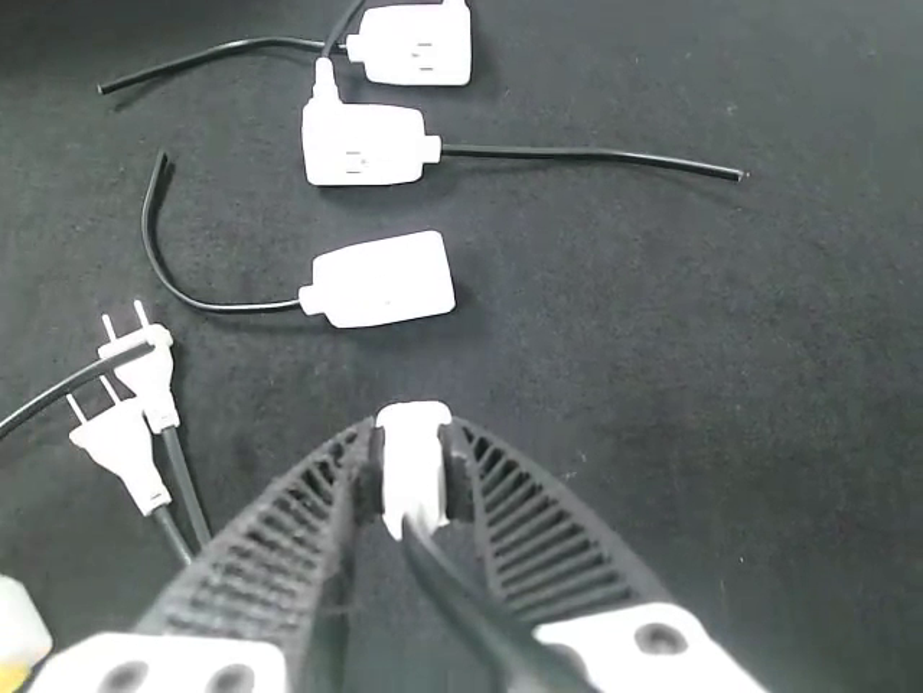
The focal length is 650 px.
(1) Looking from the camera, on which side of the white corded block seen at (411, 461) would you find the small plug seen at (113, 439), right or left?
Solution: left
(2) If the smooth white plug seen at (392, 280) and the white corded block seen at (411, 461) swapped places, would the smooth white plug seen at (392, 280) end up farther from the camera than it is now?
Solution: no
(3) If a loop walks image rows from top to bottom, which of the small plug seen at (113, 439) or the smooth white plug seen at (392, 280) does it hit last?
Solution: the small plug
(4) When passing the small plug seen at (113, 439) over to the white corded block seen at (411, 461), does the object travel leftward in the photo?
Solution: no
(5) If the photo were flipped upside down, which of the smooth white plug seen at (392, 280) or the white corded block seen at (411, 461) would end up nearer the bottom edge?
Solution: the smooth white plug
